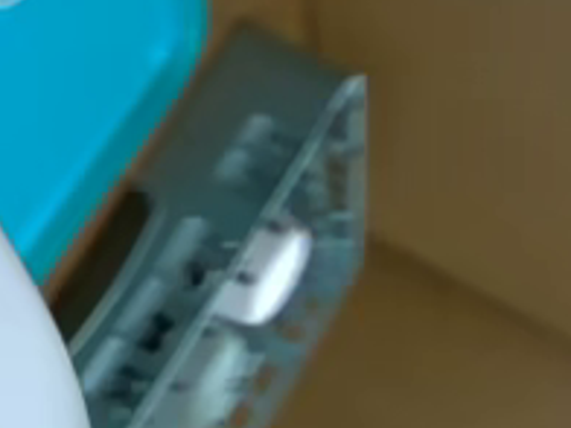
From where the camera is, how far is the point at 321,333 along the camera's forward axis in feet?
4.389

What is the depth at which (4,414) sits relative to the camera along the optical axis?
2.66 inches

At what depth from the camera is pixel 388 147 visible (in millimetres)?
1073

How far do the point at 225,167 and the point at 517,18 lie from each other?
248 mm

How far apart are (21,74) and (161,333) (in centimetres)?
25.6

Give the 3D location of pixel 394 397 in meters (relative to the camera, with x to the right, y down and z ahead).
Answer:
(0.134, 0.240, 1.319)

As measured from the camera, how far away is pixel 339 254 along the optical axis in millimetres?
1155

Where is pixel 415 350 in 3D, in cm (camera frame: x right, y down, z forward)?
(16.3, 18.1, 133.8)

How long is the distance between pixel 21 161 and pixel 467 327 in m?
0.913

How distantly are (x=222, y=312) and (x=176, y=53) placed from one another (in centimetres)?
29.4

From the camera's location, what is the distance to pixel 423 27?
2.722 ft

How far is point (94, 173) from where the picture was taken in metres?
0.631

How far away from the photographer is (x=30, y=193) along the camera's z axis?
1.879ft

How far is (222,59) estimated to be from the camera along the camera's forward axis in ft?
2.448

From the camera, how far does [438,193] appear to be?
111.3 cm

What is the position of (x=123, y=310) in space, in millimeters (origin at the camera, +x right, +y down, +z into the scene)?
(-119, 70, 688)
